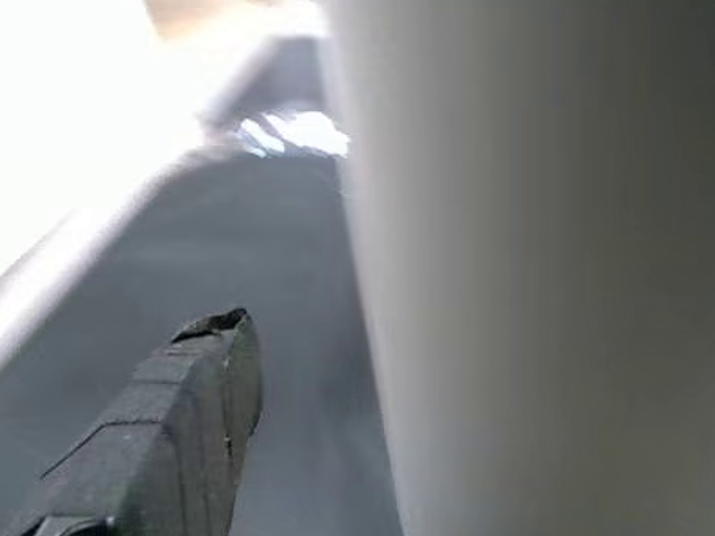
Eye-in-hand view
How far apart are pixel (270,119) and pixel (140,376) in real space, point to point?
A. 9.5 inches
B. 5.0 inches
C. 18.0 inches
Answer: C.
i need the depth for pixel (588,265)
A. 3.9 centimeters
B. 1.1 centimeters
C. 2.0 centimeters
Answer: A.
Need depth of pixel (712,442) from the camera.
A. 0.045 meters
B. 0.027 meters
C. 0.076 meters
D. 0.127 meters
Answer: A.
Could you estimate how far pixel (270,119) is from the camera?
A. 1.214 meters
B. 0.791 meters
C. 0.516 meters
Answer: C.
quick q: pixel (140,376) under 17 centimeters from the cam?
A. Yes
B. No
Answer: A.
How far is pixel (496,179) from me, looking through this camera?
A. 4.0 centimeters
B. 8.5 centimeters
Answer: A.
